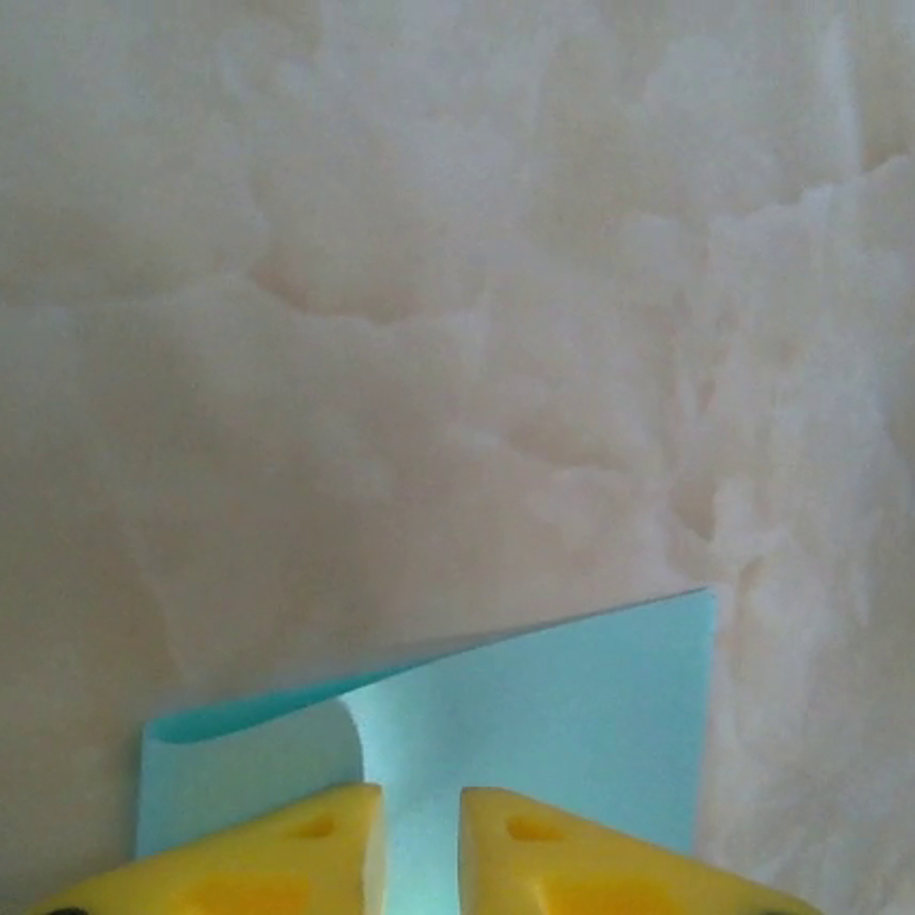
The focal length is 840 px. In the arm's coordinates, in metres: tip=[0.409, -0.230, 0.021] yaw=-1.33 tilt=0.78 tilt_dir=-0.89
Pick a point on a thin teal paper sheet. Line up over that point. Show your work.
Thin teal paper sheet: at (578, 715)
Where the gripper would land: (393, 811)
Gap right in the image ≈ 0.033 m
Gap up in the image ≈ 0.004 m
Image right, in the arm's axes = (cos(yaw), sin(yaw)) = (cos(-1.33), sin(-1.33)) = (0.238, -0.971)
Image up, in the arm's axes = (-sin(yaw), cos(yaw)) = (0.971, 0.238)
Move = gap right × image right + gap up × image up = 0.033 × (0.238, -0.971) + 0.004 × (0.971, 0.238) = (0.012, -0.031) m
Goal = tip + move = (0.409, -0.230) + (0.012, -0.031) = (0.421, -0.261) m
Distance to move = √(0.012² + (-0.031)²) = 0.033 m
Lined up to begin with (within 0.02 m)? 0.033 ≥ 0.02, so no
